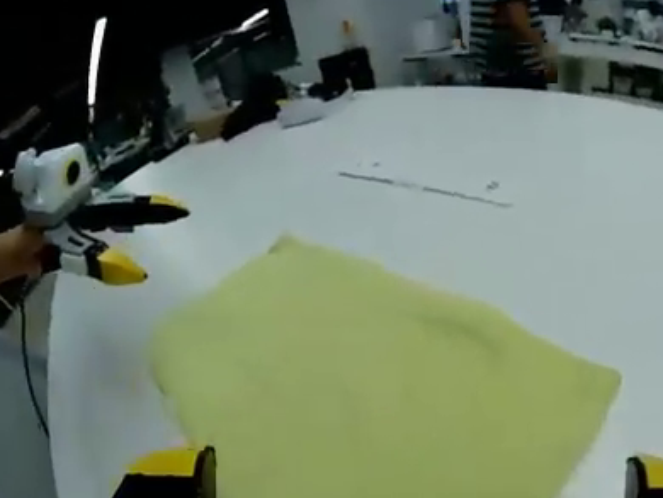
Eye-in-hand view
Checking: how far is the spot at pixel (633, 157) from my camera right now?
[a] 0.198m
[b] 0.363m
[b] 0.363m
Checking: how far is the spot at pixel (228, 296) from my camera right now?
[a] 0.563m
[b] 0.369m
[c] 1.313m
[d] 0.860m
[b] 0.369m
Checking: how far is the spot at pixel (359, 28) from my camera right now?
[a] 1.390m
[b] 2.541m
[b] 2.541m
